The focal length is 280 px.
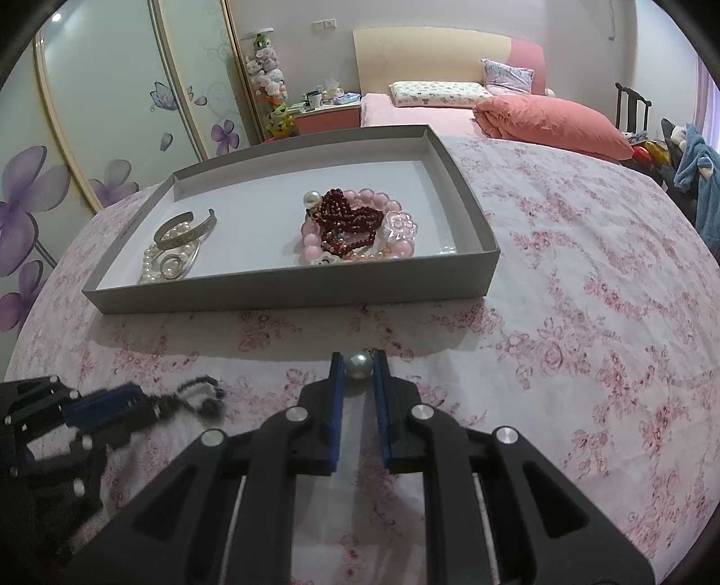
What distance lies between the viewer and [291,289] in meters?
0.140

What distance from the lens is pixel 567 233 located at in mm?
171

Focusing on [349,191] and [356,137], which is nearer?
[349,191]

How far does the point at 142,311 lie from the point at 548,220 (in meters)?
0.333

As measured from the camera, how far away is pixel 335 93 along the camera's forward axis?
1.604 metres

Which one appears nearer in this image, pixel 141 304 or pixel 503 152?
pixel 141 304

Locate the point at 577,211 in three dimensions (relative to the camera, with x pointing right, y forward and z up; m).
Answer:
(0.201, 0.187, 0.076)

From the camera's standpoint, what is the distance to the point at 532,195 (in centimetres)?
20.7

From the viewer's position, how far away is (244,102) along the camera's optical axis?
1.628 meters

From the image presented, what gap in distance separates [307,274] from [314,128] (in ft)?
6.303

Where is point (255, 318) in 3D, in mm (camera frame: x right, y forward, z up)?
(-61, 155, -15)

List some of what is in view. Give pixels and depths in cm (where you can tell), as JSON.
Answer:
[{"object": "wardrobe", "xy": [90, 135]}, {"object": "black beads", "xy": [203, 396], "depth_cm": 12.6}, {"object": "pink duvet", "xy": [554, 122], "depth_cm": 72.0}, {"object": "grey shallow box", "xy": [293, 295], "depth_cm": 14.4}]

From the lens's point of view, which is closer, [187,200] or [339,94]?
[187,200]

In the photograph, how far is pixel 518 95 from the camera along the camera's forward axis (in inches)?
34.08

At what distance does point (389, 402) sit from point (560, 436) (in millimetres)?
89

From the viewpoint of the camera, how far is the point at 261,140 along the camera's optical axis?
6.461 feet

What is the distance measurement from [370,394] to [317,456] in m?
0.057

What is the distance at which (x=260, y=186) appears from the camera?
264mm
